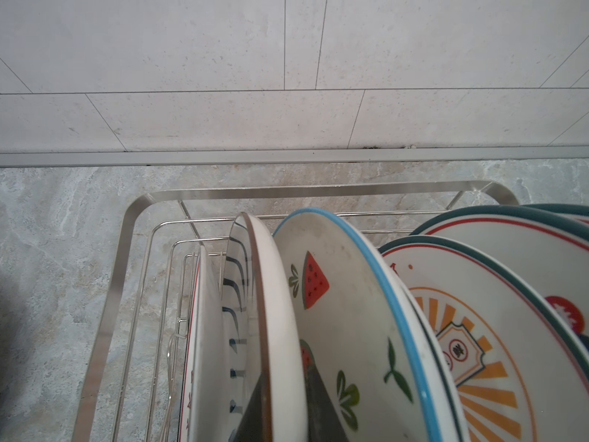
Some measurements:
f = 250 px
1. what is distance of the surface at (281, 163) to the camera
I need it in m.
Roughly 0.350 m.
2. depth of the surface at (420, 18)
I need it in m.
Roughly 0.255 m.
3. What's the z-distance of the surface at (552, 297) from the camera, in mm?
Roughly 126 mm.
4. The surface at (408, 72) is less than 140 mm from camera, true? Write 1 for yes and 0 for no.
0
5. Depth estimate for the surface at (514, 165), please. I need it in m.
Roughly 0.364 m.
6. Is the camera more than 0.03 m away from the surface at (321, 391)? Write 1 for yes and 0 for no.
1
